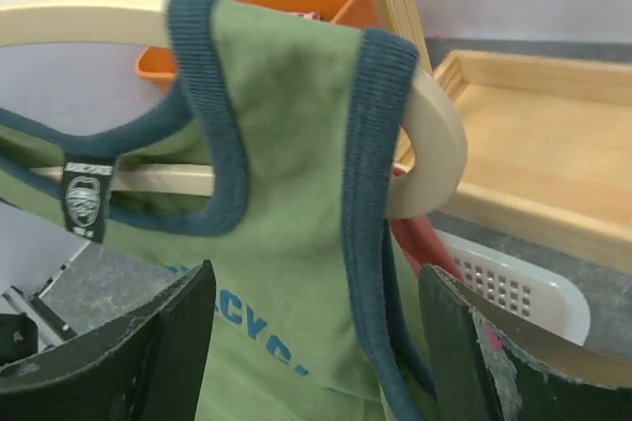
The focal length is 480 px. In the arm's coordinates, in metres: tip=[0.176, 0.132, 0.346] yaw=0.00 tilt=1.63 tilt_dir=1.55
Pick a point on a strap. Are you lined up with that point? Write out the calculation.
Strap: at (369, 158)
Going straight down, the gripper lands: below the image
Gap right in the image ≈ 0.025 m
Gap up in the image ≈ 0.024 m
Image right, in the arm's axes = (cos(yaw), sin(yaw)) = (cos(0.00), sin(0.00)) = (1.000, 0.000)
Image up, in the arm's axes = (-sin(yaw), cos(yaw)) = (0.000, 1.000)
Move = gap right × image right + gap up × image up = 0.025 × (1.000, 0.000) + 0.024 × (0.000, 1.000) = (0.025, 0.024) m
Goal = tip + move = (0.176, 0.132) + (0.025, 0.024) = (0.201, 0.156) m
Length of the move = √(0.025² + 0.024²) = 0.035 m
Lined up (within 0.02 m)? 0.035 ≥ 0.02, so no
